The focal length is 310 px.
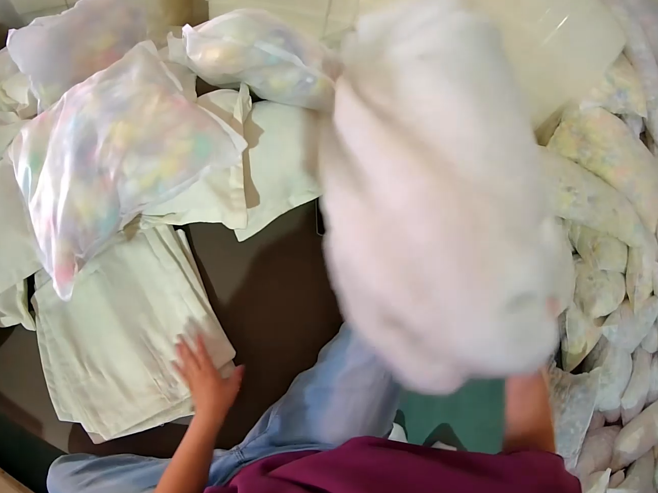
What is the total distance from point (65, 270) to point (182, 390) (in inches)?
12.81

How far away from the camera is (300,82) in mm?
524

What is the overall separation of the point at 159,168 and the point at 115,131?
0.302ft

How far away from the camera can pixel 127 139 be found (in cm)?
35.3

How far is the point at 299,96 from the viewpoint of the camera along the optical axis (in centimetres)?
57.0

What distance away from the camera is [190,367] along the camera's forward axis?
1.541 ft

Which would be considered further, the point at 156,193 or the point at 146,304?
the point at 146,304

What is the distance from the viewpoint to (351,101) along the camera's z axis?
18.70 inches

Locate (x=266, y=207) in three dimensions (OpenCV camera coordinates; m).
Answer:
(-0.122, -0.078, 0.602)

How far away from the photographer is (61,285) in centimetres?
33.2

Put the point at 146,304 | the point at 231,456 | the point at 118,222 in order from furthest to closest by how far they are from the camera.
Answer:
1. the point at 146,304
2. the point at 231,456
3. the point at 118,222

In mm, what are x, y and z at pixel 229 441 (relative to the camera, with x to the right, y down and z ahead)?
(-189, 403, 519)

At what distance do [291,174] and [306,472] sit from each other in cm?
52.6

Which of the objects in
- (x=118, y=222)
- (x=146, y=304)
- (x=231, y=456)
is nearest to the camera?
(x=118, y=222)

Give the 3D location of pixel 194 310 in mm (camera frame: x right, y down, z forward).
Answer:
(-259, 125, 554)

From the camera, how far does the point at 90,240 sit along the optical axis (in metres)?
0.363

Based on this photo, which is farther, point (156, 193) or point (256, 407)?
point (256, 407)

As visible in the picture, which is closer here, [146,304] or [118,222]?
[118,222]

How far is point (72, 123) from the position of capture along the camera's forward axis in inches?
13.08

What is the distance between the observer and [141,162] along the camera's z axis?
366 mm

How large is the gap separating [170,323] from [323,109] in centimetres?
52.7

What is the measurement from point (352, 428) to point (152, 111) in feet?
2.006

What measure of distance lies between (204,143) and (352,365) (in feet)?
1.457
